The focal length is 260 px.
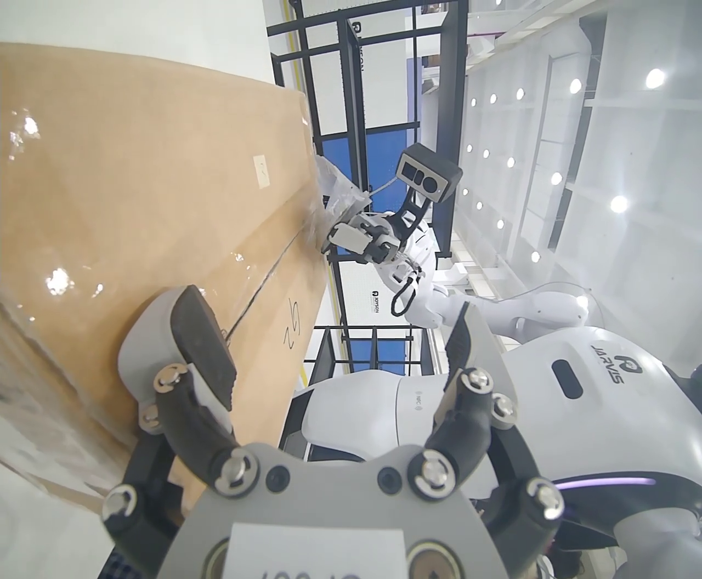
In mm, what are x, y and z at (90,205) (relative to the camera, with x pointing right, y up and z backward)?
(-69, 25, -70)

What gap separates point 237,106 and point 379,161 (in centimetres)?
301.6

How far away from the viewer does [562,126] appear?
3.594 m

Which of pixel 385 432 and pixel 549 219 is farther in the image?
pixel 549 219

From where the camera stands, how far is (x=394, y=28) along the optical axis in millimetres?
2215

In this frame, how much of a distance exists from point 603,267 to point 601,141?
5.893ft

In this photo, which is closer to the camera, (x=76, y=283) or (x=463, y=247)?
(x=76, y=283)

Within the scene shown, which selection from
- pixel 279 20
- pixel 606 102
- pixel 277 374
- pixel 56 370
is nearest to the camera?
pixel 56 370

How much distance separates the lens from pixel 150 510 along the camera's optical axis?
0.061 m

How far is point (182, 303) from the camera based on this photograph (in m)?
0.088

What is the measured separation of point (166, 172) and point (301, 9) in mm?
3386

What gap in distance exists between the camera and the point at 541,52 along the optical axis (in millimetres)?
3599

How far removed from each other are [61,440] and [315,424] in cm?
49.6

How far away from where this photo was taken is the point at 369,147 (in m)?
2.756

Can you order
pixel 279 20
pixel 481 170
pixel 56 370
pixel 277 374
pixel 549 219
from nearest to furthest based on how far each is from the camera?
1. pixel 56 370
2. pixel 277 374
3. pixel 279 20
4. pixel 549 219
5. pixel 481 170

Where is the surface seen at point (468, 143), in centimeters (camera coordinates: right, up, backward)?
(263.2, 298.2, -504.9)

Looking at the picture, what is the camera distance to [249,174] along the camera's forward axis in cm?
16.5

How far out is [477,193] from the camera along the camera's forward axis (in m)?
5.320

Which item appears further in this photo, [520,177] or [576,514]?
[520,177]

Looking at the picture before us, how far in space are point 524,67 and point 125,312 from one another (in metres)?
6.225

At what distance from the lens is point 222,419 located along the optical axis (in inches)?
2.87

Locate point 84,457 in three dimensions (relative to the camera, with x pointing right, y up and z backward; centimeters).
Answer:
(-8.4, -5.5, -8.1)

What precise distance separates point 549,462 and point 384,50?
3.126 m
